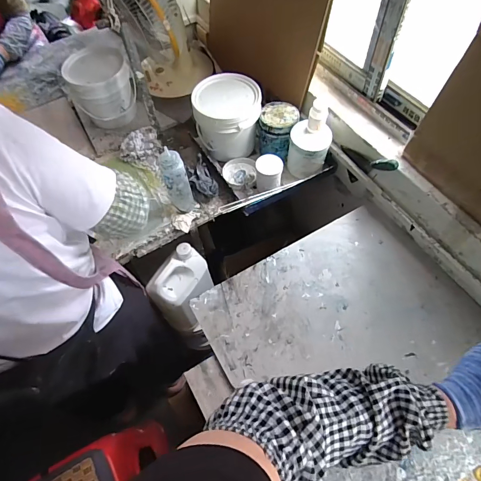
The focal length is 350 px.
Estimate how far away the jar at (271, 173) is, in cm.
103.2
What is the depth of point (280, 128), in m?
1.036
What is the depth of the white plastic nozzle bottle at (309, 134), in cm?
100.8
